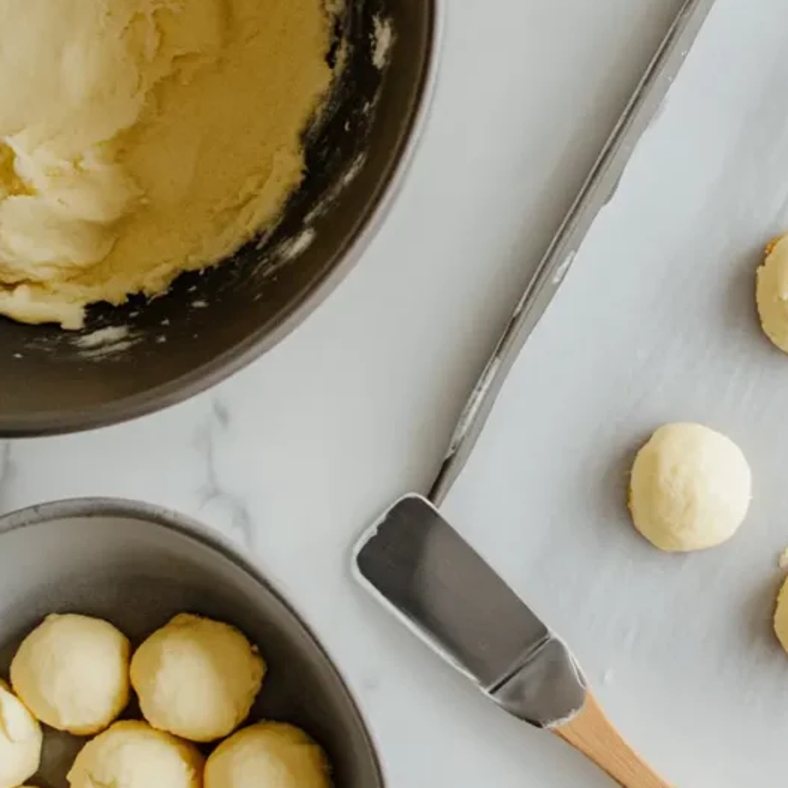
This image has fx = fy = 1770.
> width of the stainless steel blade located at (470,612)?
2.8cm
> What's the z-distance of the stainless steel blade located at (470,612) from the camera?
51.2cm
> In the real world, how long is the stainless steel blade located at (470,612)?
7.9cm
